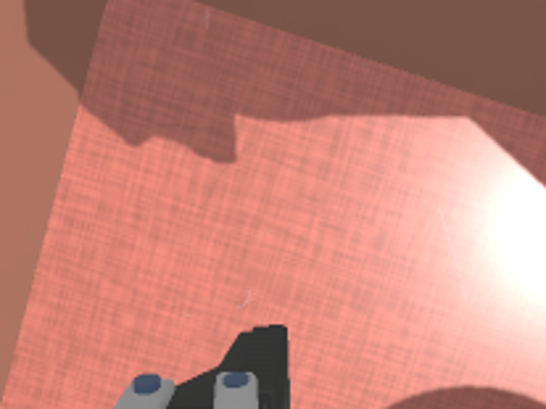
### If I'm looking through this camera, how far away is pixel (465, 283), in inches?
Estimated at 10.1 inches.

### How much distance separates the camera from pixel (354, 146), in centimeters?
25.1 centimeters from the camera.

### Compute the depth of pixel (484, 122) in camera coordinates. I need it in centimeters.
It's 24.2 centimeters away.

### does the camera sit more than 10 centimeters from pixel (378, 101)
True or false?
True.

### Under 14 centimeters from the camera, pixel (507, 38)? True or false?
False.

